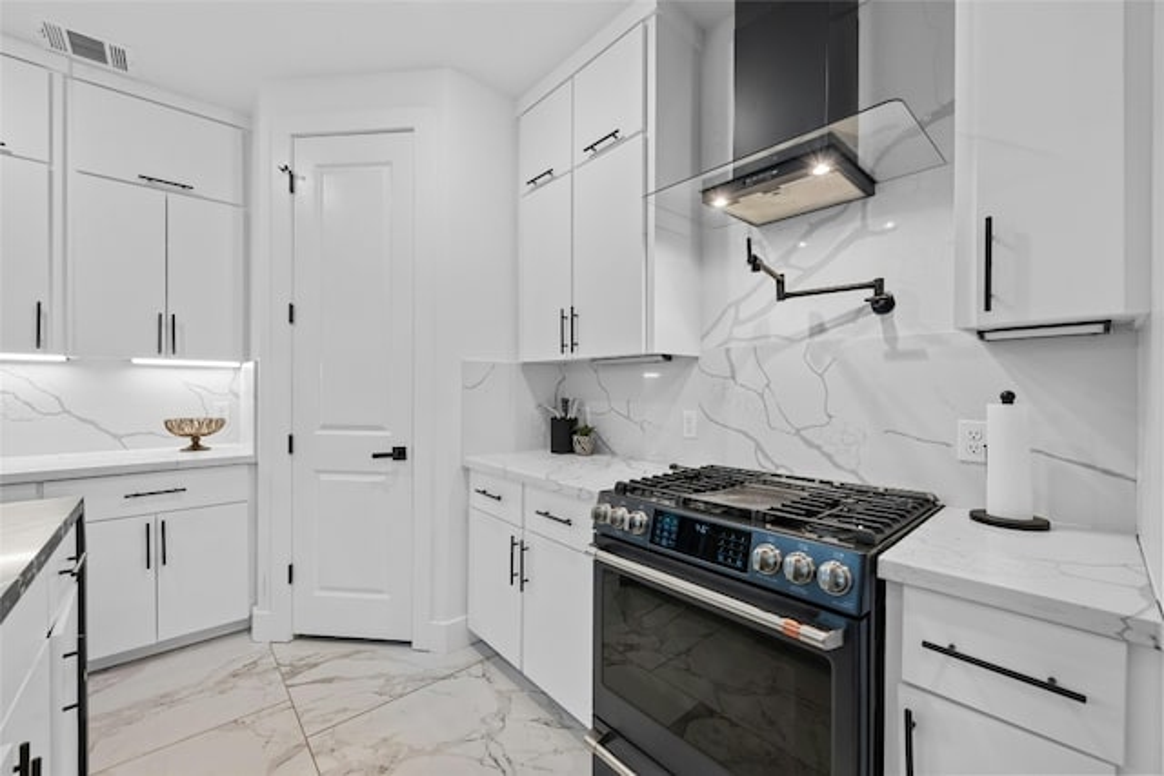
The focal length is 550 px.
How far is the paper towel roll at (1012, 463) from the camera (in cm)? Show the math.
Endpoints: (1006, 390), (1011, 519)
Physical size ≈ 31.5 cm
Apparent size = √((1011 - 1006)² + (519 - 390)²) = 129 px
Depth = focal length × physical size / apparent size = 550 × 31.5 / 129 = 134.3 cm
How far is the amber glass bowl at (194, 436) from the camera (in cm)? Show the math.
Endpoints: (163, 424), (226, 422)
Physical size ≈ 31.5 cm
Apparent size = √((226 - 163)² + (424 - 422)²) = 63 px
Depth = focal length × physical size / apparent size = 550 × 31.5 / 63 = 275.0 cm
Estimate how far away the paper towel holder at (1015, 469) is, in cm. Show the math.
Endpoints: (1012, 390), (989, 526)
Physical size ≈ 33.5 cm
Apparent size = √((1012 - 989)² + (526 - 390)²) = 138 px
Depth = focal length × physical size / apparent size = 550 × 33.5 / 138 = 133.5 cm
